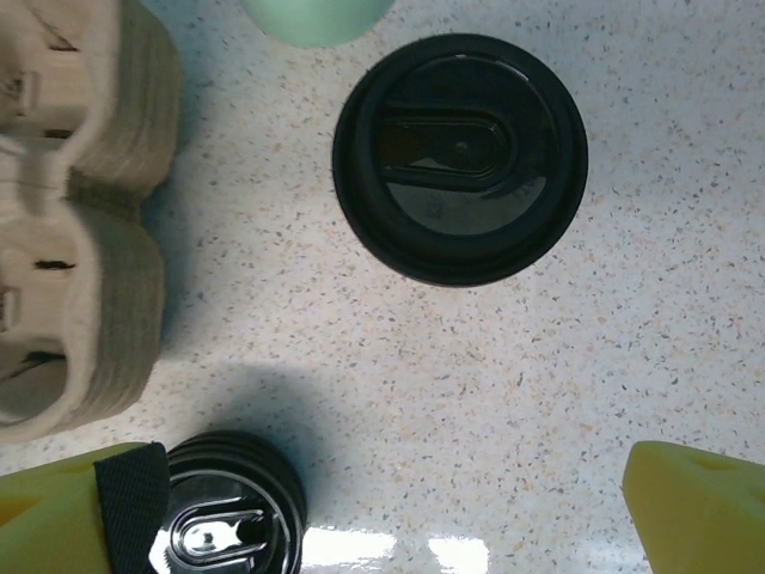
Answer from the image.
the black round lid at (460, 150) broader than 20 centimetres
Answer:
Nope
